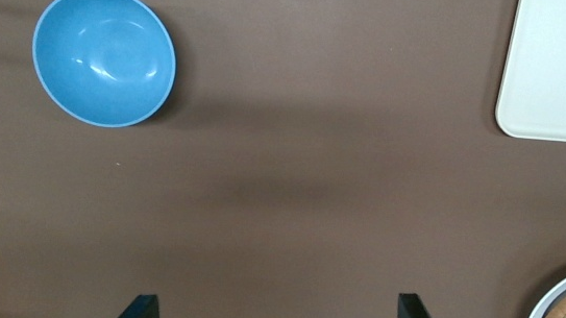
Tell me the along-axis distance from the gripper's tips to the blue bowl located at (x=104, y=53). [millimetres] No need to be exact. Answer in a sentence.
Counting only the direction the gripper points, the blue bowl is ahead of the jaw tips by 276 mm.
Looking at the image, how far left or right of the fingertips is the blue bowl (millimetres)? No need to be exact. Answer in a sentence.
The horizontal offset in the image from the tool tip to the blue bowl is 204 mm left.
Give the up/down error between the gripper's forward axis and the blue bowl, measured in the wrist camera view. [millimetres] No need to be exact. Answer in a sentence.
The up/down move of the end effector in its own frame that lines it up with the blue bowl is 141 mm up.
